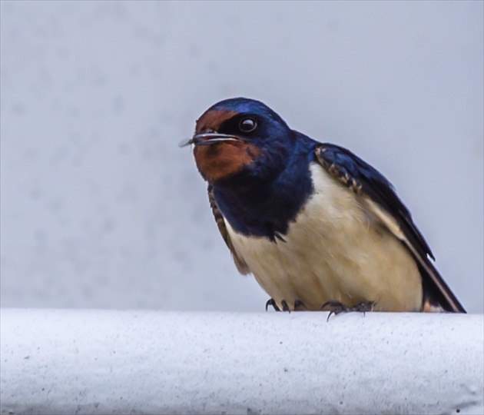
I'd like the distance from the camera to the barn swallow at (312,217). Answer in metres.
It's about 0.488 m away.
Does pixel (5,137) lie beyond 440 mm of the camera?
Yep.
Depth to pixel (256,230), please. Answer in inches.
Somewhere near 19.5 in.
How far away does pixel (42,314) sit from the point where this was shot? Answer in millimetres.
Around 425 mm.
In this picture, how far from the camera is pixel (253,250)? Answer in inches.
19.6 in.
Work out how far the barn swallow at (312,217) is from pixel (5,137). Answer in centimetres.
The distance is about 12.3 cm.
